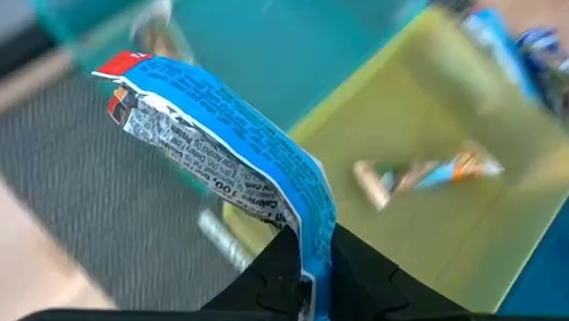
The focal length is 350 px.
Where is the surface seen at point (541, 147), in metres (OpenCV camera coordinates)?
(0.230, -0.011, 0.328)

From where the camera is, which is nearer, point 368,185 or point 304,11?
point 368,185

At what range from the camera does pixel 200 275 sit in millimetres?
251

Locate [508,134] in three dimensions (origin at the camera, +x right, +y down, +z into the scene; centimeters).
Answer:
(20.9, -2.3, 34.0)

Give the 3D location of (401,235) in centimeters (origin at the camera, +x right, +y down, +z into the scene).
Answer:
(10.2, 6.5, 31.0)

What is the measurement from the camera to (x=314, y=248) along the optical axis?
0.279ft

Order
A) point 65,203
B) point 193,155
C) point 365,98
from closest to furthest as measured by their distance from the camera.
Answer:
point 193,155 < point 65,203 < point 365,98

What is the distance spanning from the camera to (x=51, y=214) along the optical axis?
9.21 inches

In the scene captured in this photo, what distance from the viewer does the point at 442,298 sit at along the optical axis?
0.206 ft

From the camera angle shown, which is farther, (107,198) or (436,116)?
(436,116)

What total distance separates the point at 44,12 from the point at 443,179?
13.12 inches

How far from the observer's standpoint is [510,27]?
443 mm

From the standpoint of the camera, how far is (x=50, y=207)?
23.5cm

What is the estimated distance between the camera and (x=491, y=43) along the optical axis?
39.2 cm

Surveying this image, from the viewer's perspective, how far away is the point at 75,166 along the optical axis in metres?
0.25

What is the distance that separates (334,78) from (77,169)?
0.764ft

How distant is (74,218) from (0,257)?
5.0 centimetres

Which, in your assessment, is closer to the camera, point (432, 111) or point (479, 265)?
point (479, 265)

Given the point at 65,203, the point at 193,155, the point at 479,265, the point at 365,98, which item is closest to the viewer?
the point at 193,155

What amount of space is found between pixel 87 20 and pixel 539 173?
0.41 meters

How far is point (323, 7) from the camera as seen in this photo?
36.3 centimetres

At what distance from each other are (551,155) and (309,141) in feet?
0.71

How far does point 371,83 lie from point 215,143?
0.30 m
